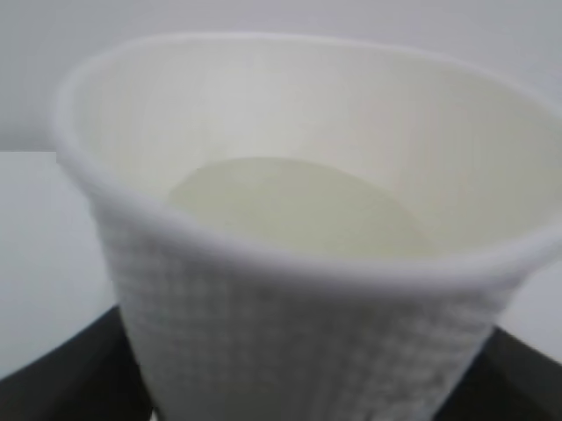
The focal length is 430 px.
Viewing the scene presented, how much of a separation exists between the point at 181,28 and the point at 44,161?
0.112 metres

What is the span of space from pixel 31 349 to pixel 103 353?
4.25 inches

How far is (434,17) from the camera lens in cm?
27.1

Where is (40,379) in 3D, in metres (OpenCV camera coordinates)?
(-0.036, 0.028, 0.066)

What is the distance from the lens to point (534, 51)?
29.6cm

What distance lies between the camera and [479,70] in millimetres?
294

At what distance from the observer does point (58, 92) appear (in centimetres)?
25.9

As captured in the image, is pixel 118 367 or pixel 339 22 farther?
pixel 339 22

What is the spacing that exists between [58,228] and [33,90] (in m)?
0.102

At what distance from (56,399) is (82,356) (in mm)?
10

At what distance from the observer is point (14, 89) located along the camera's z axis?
260mm

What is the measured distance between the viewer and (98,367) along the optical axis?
2.81 inches

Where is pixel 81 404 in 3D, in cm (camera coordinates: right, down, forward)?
(-3.0, 3.2, 6.6)

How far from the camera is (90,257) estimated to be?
19.9cm

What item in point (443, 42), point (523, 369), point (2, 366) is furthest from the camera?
point (443, 42)

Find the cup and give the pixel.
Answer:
(299,219)

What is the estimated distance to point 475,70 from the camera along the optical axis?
293mm

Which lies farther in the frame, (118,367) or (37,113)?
(37,113)
